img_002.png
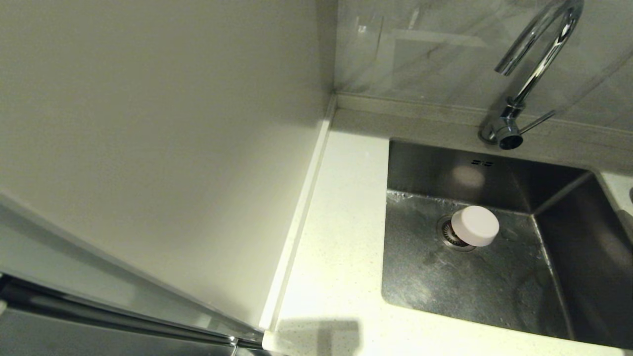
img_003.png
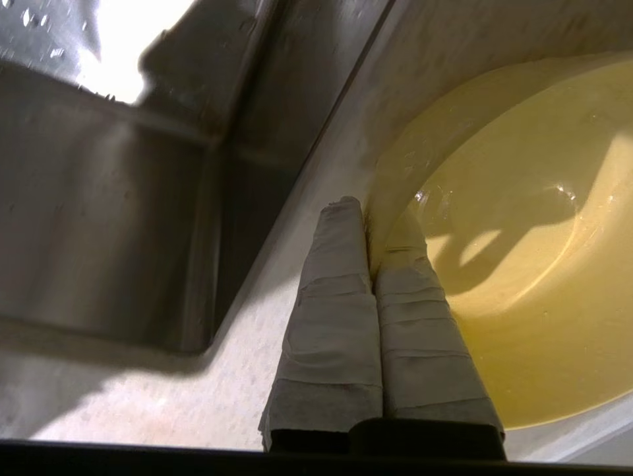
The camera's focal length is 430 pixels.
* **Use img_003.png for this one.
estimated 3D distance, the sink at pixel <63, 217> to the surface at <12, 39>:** 0.149 m
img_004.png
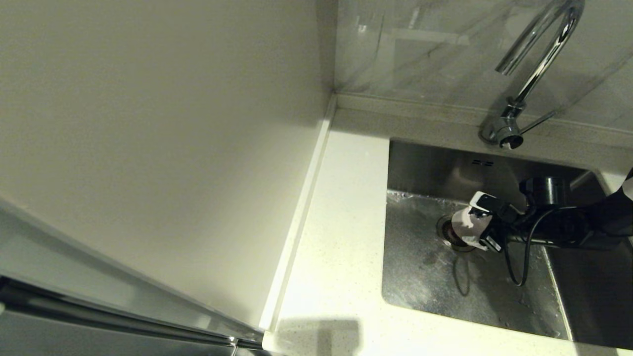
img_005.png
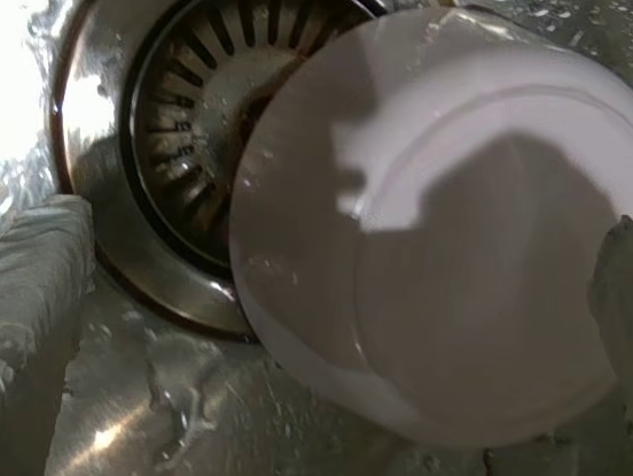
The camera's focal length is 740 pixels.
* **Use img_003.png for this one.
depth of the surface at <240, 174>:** 0.305 m
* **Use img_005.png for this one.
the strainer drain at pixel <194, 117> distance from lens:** 0.200 m
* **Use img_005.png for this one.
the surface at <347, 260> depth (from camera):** 0.168 m
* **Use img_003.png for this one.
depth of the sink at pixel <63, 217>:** 0.267 m
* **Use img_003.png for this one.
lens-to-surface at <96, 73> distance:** 0.325 m
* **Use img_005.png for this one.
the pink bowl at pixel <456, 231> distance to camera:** 0.171 m
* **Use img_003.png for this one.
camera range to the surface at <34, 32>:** 0.306 m
